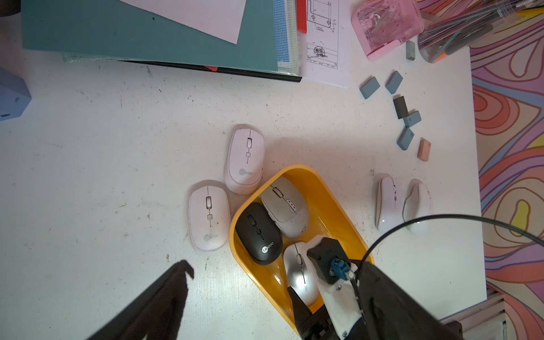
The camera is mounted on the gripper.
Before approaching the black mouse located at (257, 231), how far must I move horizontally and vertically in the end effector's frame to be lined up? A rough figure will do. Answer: The sideways and vertical offset from the gripper's axis to the black mouse located at (257, 231) is 1 inch left and 5 inches down.
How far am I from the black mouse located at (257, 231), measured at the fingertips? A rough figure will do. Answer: The black mouse located at (257, 231) is 8 inches away.
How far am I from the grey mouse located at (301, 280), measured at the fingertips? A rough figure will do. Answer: The grey mouse located at (301, 280) is 10 inches away.
